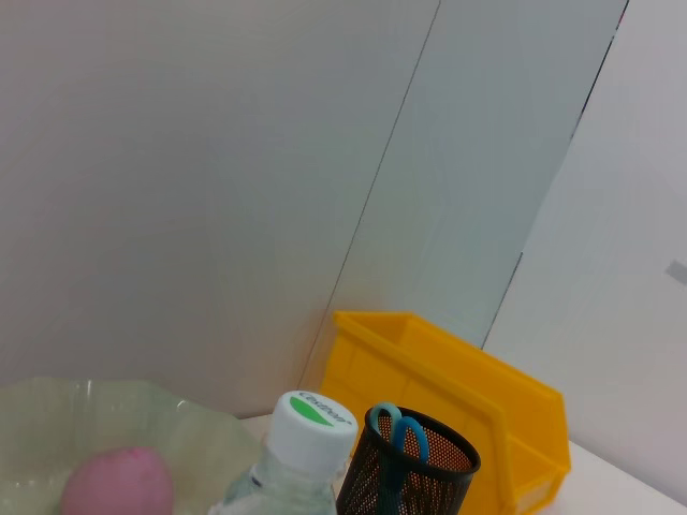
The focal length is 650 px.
Query: What's the distance to the spot at pixel 506,341 from the camera position, in m?
Result: about 0.968 meters
Query: What's the depth to the spot at pixel 659,445, in m?
Result: about 0.849 meters
Query: When you look at this photo, can you tell me which of the two, the spot at pixel 125,197 or the spot at pixel 307,453, is positioned farther away from the camera that took it?
Result: the spot at pixel 125,197
Query: What is the distance between the camera and the spot at pixel 59,192, in m?
Result: about 0.400 meters
Query: does the spot at pixel 183,173 exceed 0.3 meters in distance from the camera
Reply YES or NO.
Result: YES
